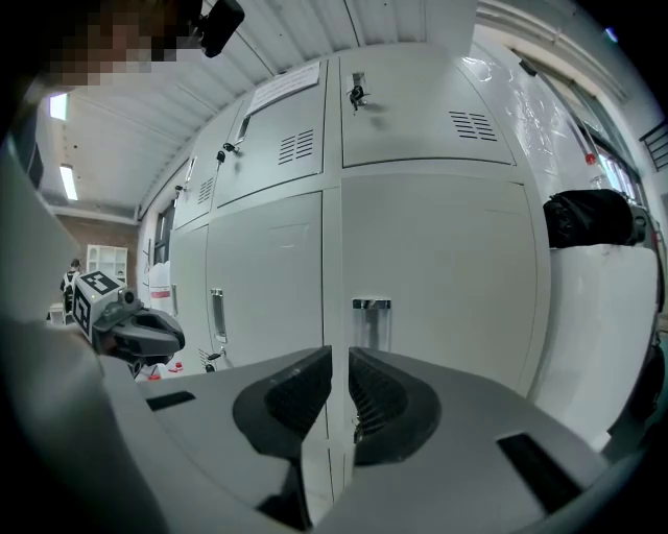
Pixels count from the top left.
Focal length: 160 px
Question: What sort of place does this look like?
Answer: An indoor workshop or warehouse-like room

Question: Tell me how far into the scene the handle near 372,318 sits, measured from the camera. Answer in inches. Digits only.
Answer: 7.4

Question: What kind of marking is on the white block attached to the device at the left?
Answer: It has black-and-white square patterns that look like printed tracking markers.

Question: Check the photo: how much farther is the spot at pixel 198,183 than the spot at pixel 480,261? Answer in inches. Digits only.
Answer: 7.8

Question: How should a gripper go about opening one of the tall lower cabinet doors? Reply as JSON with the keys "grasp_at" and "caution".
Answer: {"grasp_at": "the metal handle on the door", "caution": "check that it is unlocked and pull gently, leaving room for the door to swing"}

